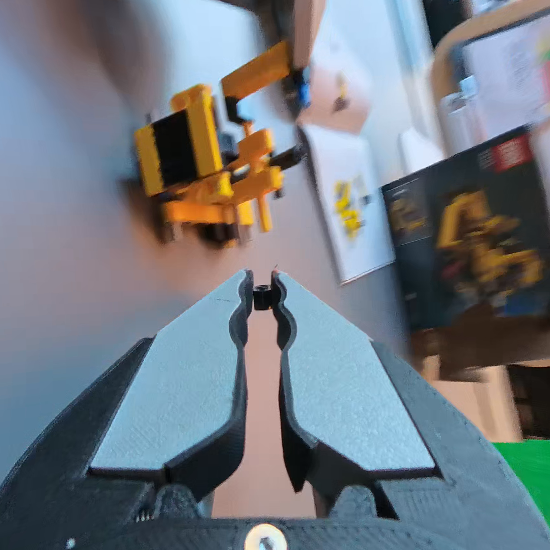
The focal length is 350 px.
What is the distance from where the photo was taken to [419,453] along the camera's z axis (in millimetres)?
65

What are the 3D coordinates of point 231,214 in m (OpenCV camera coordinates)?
(-0.020, -0.027, 0.166)

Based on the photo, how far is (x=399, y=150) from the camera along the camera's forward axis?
0.431 m

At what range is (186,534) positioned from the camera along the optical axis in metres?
0.047

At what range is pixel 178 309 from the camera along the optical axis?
14.9cm

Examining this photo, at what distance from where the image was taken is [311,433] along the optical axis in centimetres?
6.8

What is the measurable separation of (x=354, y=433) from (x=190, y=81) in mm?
187

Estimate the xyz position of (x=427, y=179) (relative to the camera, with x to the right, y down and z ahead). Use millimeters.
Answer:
(132, -80, 318)

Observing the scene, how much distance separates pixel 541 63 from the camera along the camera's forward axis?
34.7 centimetres

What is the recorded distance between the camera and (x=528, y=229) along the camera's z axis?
0.886 feet

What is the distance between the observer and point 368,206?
1.048 feet

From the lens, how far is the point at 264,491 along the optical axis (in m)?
0.159

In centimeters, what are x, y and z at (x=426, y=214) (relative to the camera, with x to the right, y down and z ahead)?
(13.3, -5.0, 31.9)
